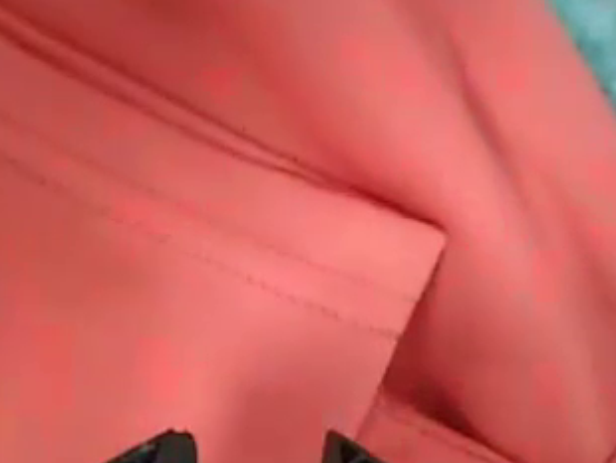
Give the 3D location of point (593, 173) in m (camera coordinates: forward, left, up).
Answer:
(0.167, -0.050, 0.010)

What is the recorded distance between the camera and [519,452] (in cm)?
17.2

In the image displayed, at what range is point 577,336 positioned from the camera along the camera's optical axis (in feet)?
0.552

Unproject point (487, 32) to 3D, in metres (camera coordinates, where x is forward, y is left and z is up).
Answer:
(0.164, -0.031, 0.034)

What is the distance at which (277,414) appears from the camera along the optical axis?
163 mm

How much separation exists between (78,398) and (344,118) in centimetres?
7.1

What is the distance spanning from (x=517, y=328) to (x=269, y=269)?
4.6 centimetres

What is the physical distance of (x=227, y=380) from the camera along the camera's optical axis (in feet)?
0.535

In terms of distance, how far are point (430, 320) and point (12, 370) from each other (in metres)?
0.079

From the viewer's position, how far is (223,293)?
163mm

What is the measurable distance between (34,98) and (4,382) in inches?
2.07

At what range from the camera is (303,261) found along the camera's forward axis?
165 millimetres

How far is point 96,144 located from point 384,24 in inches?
2.17

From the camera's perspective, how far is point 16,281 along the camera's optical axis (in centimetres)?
16.3

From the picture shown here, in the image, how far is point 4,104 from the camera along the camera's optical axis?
0.162 meters

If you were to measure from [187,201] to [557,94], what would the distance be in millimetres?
68

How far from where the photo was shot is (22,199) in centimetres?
16.3

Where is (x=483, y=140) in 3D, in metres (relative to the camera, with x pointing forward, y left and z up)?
(0.163, -0.031, 0.016)
